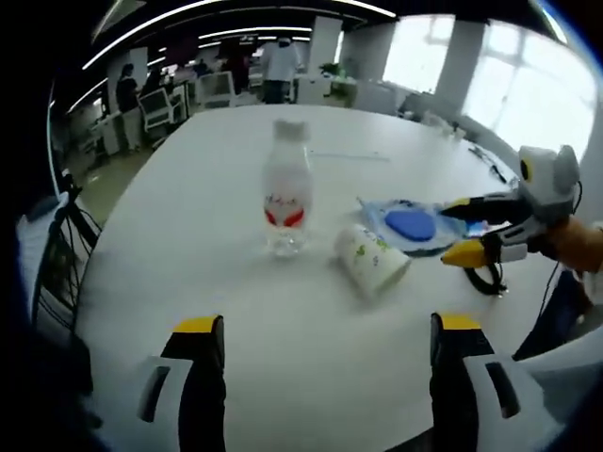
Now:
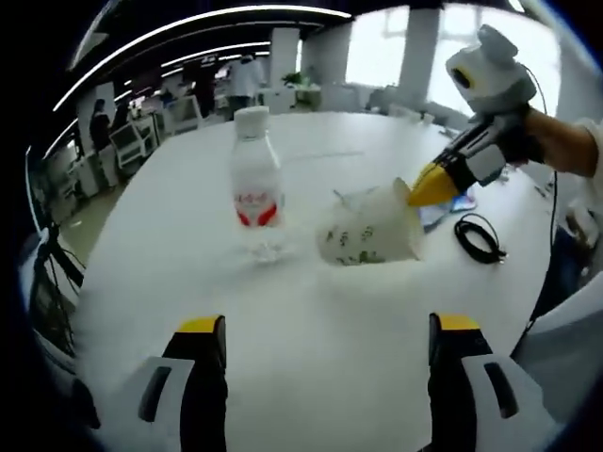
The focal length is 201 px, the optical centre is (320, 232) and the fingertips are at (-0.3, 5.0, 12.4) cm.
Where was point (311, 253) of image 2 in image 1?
[328, 255]
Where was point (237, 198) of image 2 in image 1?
[268, 198]
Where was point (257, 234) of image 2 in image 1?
[281, 231]
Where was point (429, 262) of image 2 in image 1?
[434, 282]
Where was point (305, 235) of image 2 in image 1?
[325, 237]
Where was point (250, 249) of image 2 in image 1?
[270, 241]
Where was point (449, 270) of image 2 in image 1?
[453, 293]
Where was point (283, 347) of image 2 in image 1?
[286, 339]
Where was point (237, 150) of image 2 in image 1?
[274, 156]
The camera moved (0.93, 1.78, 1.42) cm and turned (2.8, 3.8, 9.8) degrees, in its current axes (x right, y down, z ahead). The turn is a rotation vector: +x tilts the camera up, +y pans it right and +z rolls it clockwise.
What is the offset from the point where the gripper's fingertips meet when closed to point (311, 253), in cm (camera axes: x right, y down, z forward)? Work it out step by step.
In image 1: (328, 255)
Lens distortion: too large to triangulate
Depth: about 26.3 cm
Right of the camera = (x - centre x) * depth / focal length = (311 - 320) * 26.3 / 201 = -1.2 cm
Down from the camera = (y - centre y) * depth / focal length = (253 - 232) * 26.3 / 201 = 2.7 cm
From the fingertips = (right, down, depth) - fingertips = (-1.2, 2.7, 26.3) - (-0.3, 5.0, 12.4) = (-0.9, -2.3, 13.9) cm
Between the fingers? no
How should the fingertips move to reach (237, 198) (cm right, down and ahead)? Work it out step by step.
In image 1: (268, 198)
Lens distortion: too large to triangulate
Depth: about 17.4 cm
Right of the camera: about -7.7 cm
Down from the camera: about -3.2 cm
From the fingertips = (right, down, depth) - fingertips = (-7.7, -3.2, 17.4) - (-0.3, 5.0, 12.4) = (-7.4, -8.2, 5.0) cm
Between the fingers? no
